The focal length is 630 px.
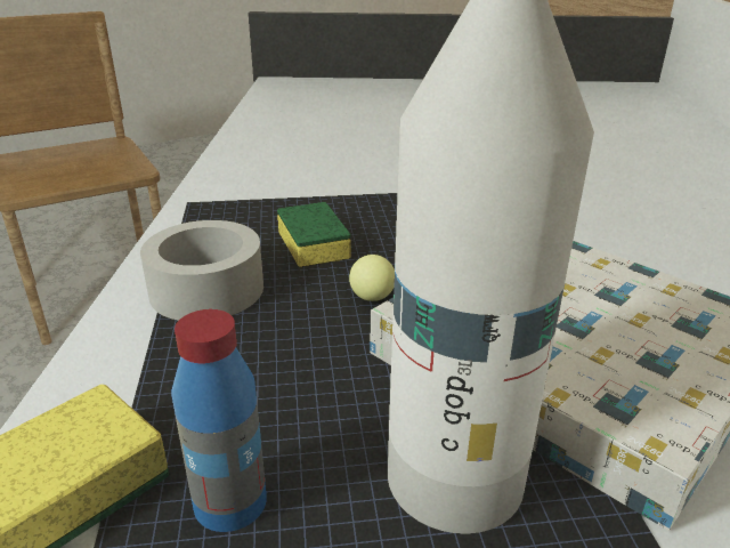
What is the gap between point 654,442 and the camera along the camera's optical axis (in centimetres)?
37.8

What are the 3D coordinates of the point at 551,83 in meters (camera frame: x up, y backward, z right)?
(0.077, -0.258, 0.076)

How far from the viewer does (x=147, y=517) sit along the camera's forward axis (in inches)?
14.98

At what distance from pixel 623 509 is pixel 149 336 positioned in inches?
15.23

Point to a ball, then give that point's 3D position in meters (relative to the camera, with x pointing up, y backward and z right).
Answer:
(372, 277), at (-0.004, -0.563, 0.007)

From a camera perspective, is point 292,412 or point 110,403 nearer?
point 110,403

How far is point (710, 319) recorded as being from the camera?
491mm

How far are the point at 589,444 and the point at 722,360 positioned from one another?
0.133 m

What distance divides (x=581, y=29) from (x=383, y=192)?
0.745 m

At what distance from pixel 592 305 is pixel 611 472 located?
0.512 feet

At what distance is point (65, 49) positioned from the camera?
1.911 metres

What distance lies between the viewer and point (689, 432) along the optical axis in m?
0.385

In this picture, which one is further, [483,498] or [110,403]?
[110,403]

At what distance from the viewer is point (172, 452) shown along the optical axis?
16.76 inches

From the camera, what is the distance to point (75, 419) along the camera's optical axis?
0.400 meters

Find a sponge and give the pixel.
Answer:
(314,234)

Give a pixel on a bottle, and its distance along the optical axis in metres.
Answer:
(218, 422), 0.330 metres

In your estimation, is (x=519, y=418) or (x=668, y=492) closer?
(x=519, y=418)

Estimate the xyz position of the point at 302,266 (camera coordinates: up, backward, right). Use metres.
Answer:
(0.008, -0.644, -0.063)

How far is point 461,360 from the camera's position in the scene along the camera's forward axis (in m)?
0.310
